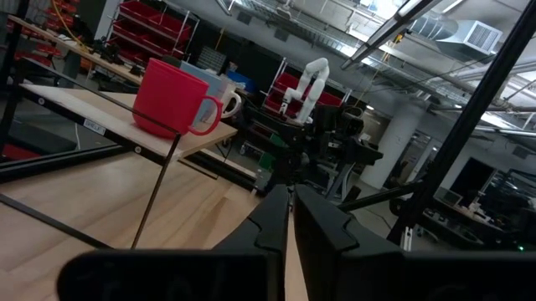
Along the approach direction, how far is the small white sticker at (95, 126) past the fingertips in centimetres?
21.2
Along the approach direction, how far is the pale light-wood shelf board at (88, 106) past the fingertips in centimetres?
25.3
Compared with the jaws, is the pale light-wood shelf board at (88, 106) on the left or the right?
left
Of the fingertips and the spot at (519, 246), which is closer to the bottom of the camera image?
the spot at (519, 246)
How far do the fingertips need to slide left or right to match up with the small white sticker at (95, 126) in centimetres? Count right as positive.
-21.7
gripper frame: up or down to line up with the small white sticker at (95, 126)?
down
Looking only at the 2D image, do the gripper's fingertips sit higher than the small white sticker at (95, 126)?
no
